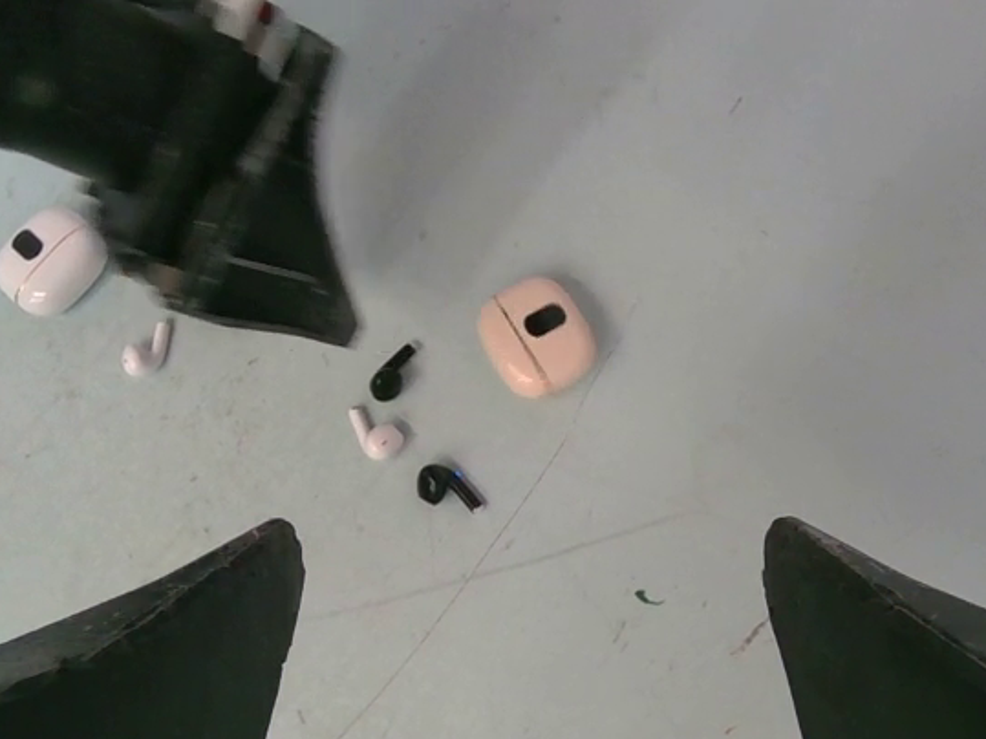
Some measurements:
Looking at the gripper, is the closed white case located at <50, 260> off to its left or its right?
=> left
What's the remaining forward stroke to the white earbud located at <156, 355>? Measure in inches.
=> around 7.8 in
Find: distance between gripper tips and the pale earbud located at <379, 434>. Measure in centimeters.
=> around 22.0 cm
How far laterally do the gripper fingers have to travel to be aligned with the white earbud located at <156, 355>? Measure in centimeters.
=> left 18.4 cm
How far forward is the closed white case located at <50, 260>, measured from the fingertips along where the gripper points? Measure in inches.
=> around 9.1 in
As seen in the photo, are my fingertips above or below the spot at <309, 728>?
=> above
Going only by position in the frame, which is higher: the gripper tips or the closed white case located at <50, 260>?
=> the closed white case located at <50, 260>
